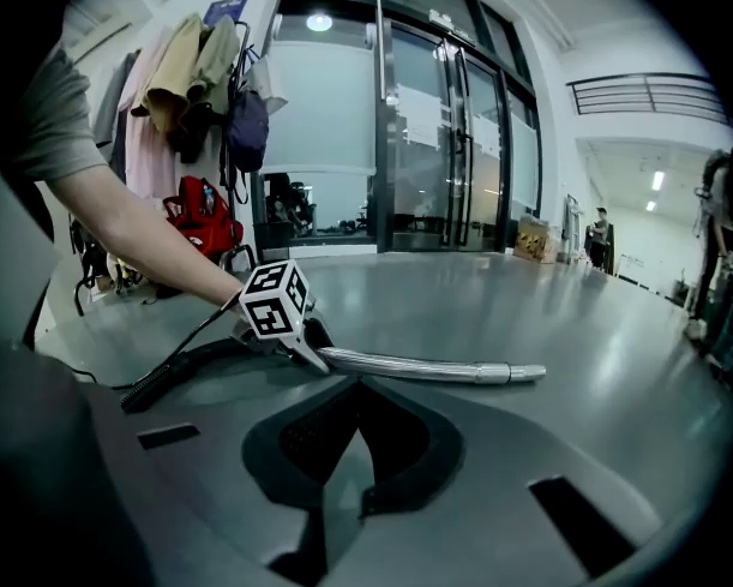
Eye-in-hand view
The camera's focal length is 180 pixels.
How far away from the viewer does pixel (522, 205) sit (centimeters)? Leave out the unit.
202
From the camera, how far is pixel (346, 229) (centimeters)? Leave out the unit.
144
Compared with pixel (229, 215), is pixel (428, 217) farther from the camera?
yes
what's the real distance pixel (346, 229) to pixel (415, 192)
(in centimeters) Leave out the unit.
70
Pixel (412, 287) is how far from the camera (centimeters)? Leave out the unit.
79
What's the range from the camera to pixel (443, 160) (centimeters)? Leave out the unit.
140
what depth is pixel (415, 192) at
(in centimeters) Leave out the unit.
145
